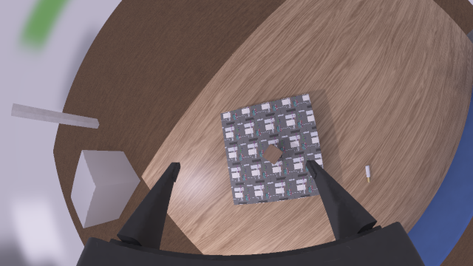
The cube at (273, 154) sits 0.25 m from the gripper's fingertips.
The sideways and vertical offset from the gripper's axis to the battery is 0.33 m right and 0.17 m down.
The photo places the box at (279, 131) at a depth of 0.39 m.
